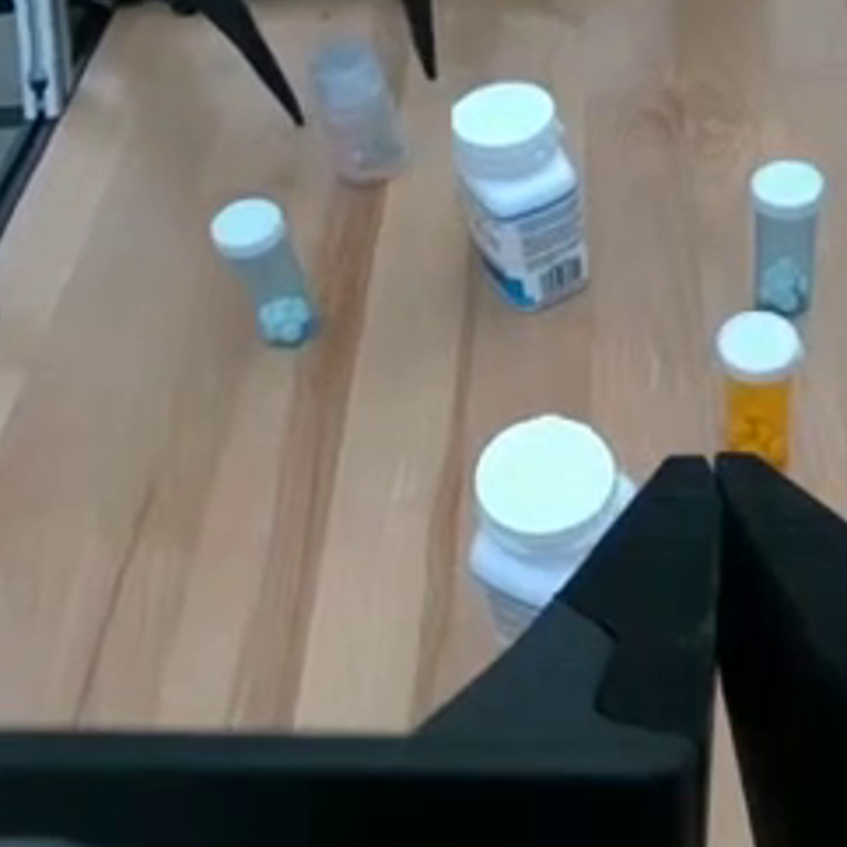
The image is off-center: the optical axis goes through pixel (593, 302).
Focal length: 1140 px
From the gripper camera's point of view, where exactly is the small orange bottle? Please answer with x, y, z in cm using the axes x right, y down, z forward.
(5.3, 1.3, 36.9)
